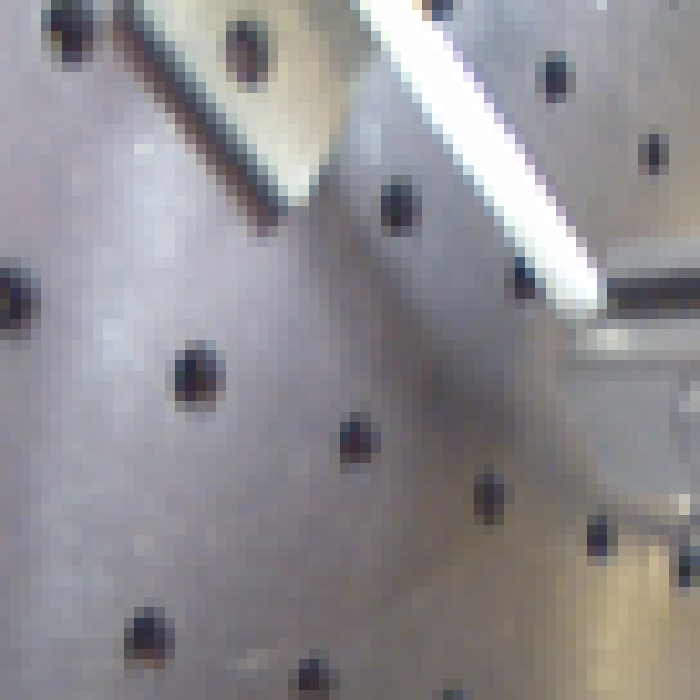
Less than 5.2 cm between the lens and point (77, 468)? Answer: No.
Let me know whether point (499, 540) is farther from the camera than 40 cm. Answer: No.
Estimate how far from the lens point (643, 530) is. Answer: Its depth is about 18.0 cm.
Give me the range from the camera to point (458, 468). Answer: 15.6 cm or so.
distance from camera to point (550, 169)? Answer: The camera is 16.6 cm from point (550, 169).
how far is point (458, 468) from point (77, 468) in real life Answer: It comes to 5.8 cm.
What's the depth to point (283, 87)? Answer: Depth: 13.3 cm.
